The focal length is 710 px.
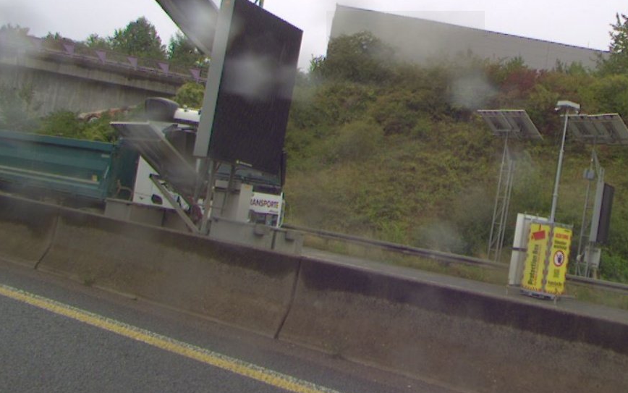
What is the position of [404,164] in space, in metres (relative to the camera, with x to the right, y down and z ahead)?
(5.00, -1.65, 38.58)

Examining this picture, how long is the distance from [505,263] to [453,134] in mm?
16353

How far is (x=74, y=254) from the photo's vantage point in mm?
9345

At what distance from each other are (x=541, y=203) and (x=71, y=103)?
3810 centimetres

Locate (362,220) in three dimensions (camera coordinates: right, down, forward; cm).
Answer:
(236, 109, 3418)

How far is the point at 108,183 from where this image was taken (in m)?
14.5

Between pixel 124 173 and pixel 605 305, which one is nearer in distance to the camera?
pixel 124 173

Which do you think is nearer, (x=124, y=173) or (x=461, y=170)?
(x=124, y=173)

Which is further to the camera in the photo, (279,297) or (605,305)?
(605,305)

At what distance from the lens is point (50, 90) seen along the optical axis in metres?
55.3

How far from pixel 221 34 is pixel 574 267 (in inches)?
824

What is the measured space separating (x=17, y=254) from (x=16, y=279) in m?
1.24

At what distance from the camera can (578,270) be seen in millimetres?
25162

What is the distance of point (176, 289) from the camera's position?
803cm

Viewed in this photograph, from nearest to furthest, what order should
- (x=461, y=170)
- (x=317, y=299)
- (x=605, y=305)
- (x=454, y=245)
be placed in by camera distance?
(x=317, y=299), (x=605, y=305), (x=454, y=245), (x=461, y=170)

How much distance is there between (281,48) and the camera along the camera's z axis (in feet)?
32.9

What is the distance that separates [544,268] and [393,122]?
22.7 meters

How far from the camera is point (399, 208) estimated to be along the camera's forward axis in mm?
34198

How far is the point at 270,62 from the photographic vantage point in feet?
32.3

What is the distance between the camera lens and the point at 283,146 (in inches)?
404

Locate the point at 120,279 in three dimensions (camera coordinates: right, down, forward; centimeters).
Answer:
(-218, 92, 863)

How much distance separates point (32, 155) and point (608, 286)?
1700 centimetres

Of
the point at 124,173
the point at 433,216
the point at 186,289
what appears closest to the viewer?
the point at 186,289
